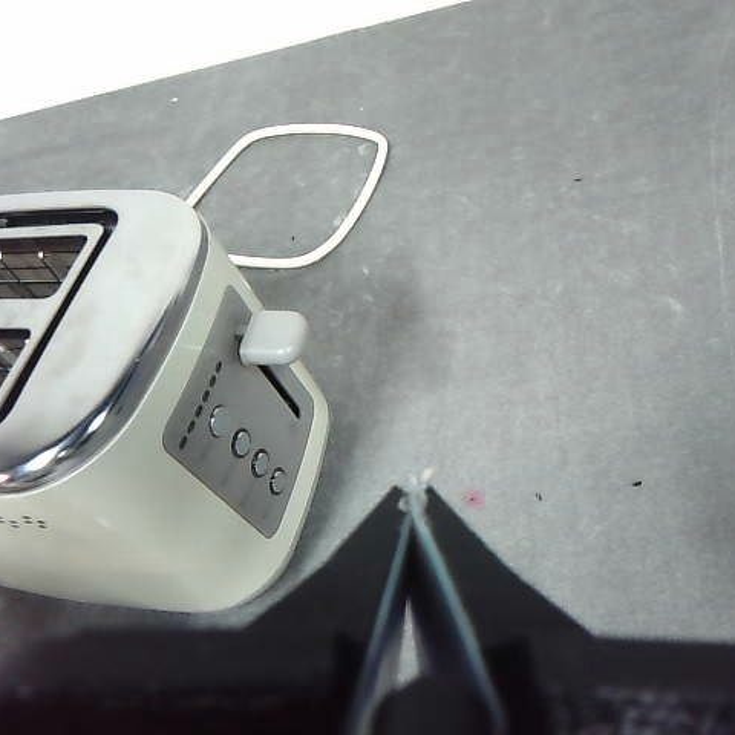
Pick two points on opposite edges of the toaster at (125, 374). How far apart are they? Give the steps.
Real size ≈ 20.2 cm
Opposite edges: (125, 192), (125, 604)
Size in pixels = 604 - 192 = 412 px
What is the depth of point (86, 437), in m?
0.245
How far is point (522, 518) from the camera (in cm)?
37.6
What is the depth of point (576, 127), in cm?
54.1
